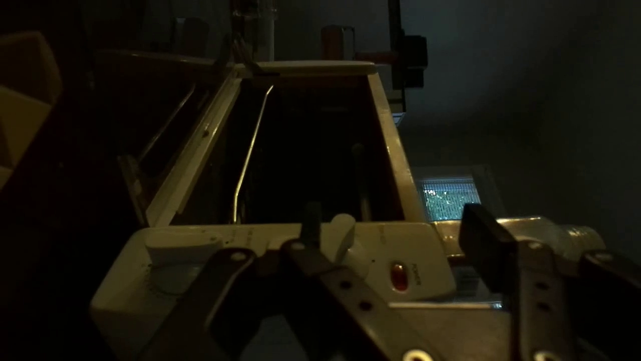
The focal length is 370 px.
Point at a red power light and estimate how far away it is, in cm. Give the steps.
Position in the image: (399, 277)
Edge pixels: (397, 261), (400, 291)
Apparent span = sqrt((400 - 397)^2 + (291 - 261)^2) = 30 px
True span ≈ 1.6 cm
Depth = focal length * true span / apparent span = 370 * 1.6 / 30 = 19.7 cm
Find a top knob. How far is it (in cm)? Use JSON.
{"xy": [341, 237], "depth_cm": 18.3}
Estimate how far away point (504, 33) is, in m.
2.19
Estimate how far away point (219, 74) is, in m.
0.41
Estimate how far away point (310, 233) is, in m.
0.13
